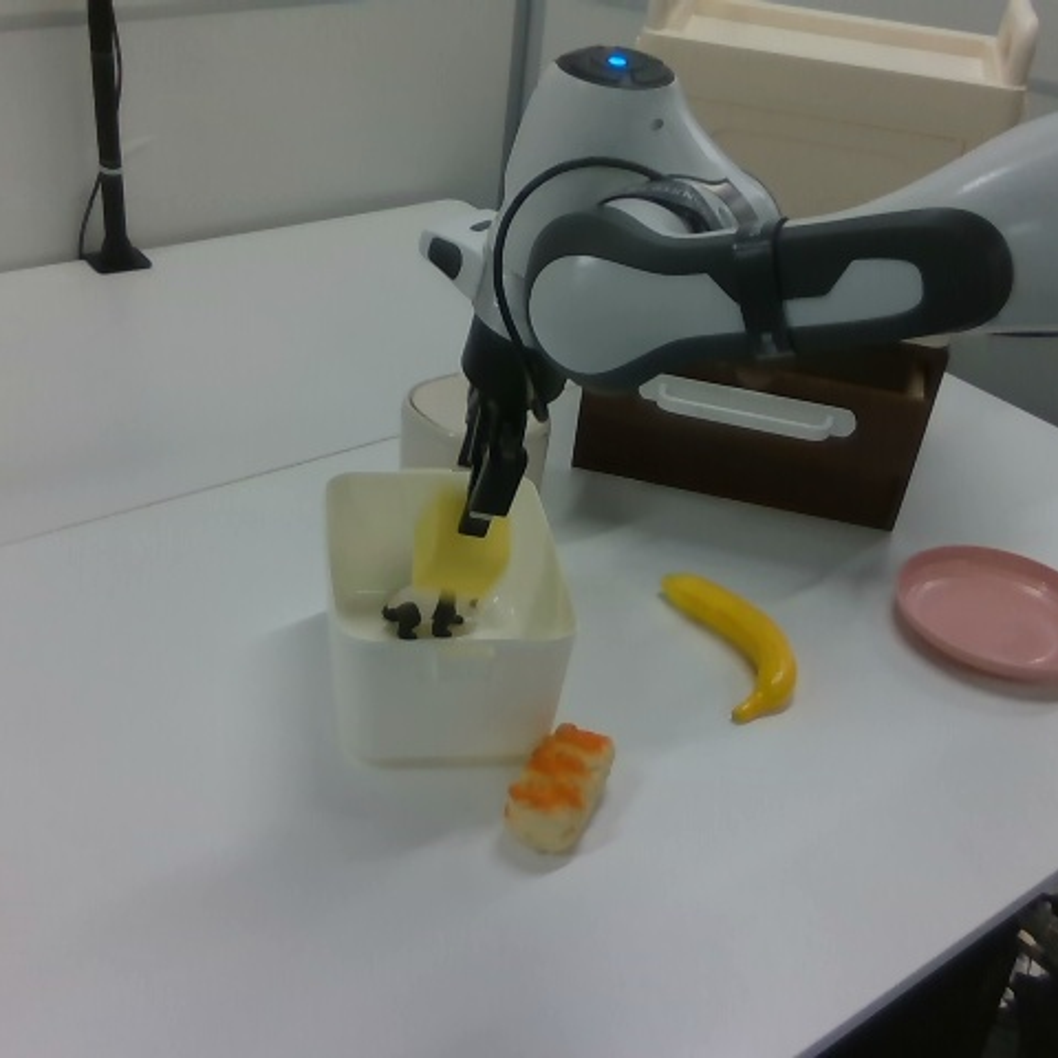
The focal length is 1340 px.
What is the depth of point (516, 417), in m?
0.910
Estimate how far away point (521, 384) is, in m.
0.890
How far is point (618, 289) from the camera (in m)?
0.693
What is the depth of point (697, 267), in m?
0.672
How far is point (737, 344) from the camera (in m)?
0.681
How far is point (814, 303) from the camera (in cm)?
65.0
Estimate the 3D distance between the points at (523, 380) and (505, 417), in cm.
3.4
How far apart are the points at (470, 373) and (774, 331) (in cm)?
28.3
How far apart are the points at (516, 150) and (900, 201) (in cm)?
25.5
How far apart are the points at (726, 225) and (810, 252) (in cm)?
10.9
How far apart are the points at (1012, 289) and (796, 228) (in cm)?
10.4
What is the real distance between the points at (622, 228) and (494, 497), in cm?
28.1
